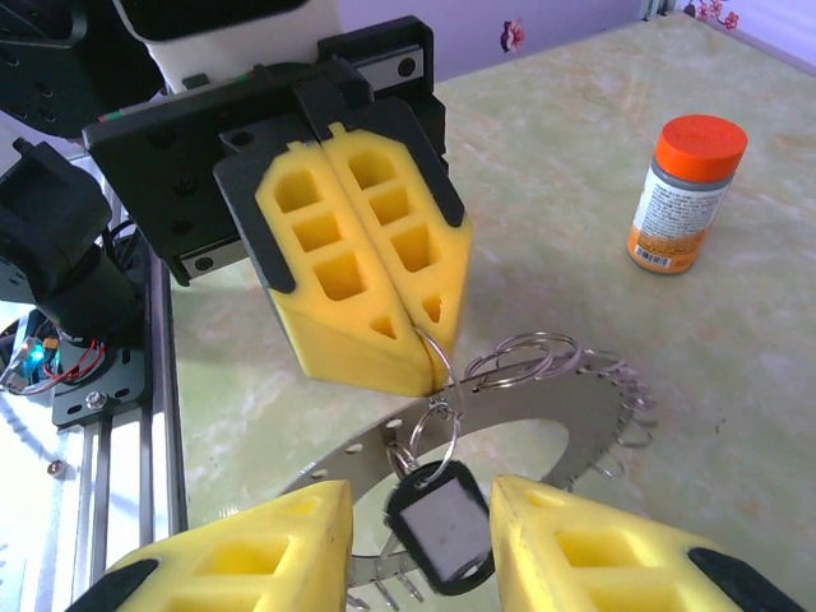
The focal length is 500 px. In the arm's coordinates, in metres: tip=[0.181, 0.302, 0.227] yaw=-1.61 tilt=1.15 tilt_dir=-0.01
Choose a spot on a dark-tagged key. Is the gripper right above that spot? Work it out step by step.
Dark-tagged key: at (437, 517)
Going straight down, the gripper lands at: (429, 535)
Offset right in the image ≈ 0.002 m
Offset up in the image ≈ 0.004 m
Image right, in the arm's axes = (cos(yaw), sin(yaw)) = (cos(-1.61), sin(-1.61)) = (-0.039, -0.999)
Image up, in the arm's axes = (-sin(yaw), cos(yaw)) = (0.999, -0.039)
Move = offset right × image right + offset up × image up = 0.002 × (-0.039, -0.999) + 0.004 × (0.999, -0.039) = (0.004, -0.002) m
New position = tip + move = (0.181, 0.302) + (0.004, -0.002) = (0.185, 0.300) m
Length of the move = √(0.004² + (-0.002)²) = 0.004 m
Lined up (within 0.02 m)? 0.004 < 0.02, so yes
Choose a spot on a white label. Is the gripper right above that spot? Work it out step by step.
White label: at (670, 211)
Going straight down, the gripper lands at: (429, 535)
Offset right in the image ≈ 0.167 m
Offset up in the image ≈ 0.240 m
Image right, in the arm's axes = (cos(yaw), sin(yaw)) = (cos(-1.61), sin(-1.61)) = (-0.039, -0.999)
Image up, in the arm's axes = (-sin(yaw), cos(yaw)) = (0.999, -0.039)
Move = offset right × image right + offset up × image up = 0.167 × (-0.039, -0.999) + 0.240 × (0.999, -0.039) = (0.233, -0.176) m
New position = tip + move = (0.181, 0.302) + (0.233, -0.176) = (0.414, 0.126) m
Length of the move = √(0.233² + (-0.176)²) = 0.292 m
Lined up (within 0.02 m)? 0.292 ≥ 0.02, so no
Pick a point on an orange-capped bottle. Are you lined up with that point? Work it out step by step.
Orange-capped bottle: at (701, 147)
Going straight down, the gripper lands at: (429, 535)
Offset right in the image ≈ 0.177 m
Offset up in the image ≈ 0.246 m
Image right, in the arm's axes = (cos(yaw), sin(yaw)) = (cos(-1.61), sin(-1.61)) = (-0.039, -0.999)
Image up, in the arm's axes = (-sin(yaw), cos(yaw)) = (0.999, -0.039)
Move = offset right × image right + offset up × image up = 0.177 × (-0.039, -0.999) + 0.246 × (0.999, -0.039) = (0.239, -0.186) m
New position = tip + move = (0.181, 0.302) + (0.239, -0.186) = (0.420, 0.116) m
Length of the move = √(0.239² + (-0.186)²) = 0.303 m
Lined up (within 0.02 m)? 0.303 ≥ 0.02, so no
